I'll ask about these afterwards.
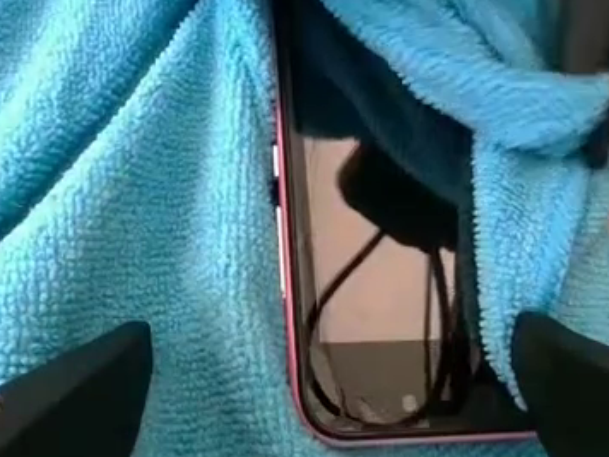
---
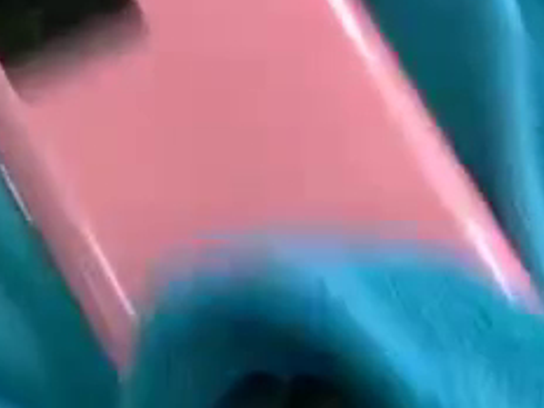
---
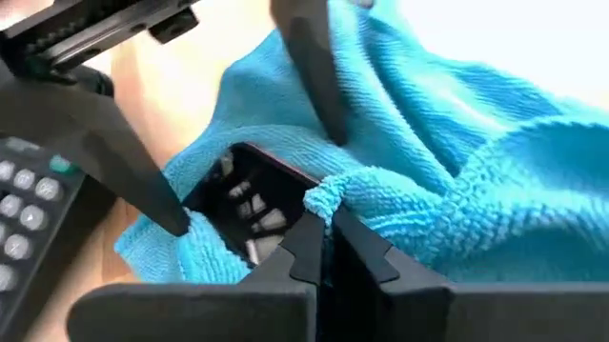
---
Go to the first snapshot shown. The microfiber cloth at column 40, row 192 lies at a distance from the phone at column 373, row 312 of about 7.7 cm.
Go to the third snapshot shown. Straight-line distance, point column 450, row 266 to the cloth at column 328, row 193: 4.5 cm.
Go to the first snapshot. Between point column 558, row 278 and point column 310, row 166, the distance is 5.7 cm.
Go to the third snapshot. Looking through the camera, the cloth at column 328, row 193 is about 10.4 cm away.
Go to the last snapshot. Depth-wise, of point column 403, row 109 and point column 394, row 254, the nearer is point column 394, row 254.
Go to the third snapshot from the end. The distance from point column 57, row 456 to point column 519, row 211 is 9.4 cm.
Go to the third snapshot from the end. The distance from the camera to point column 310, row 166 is 12.8 cm.
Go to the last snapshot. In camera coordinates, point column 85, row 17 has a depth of 11.8 cm.
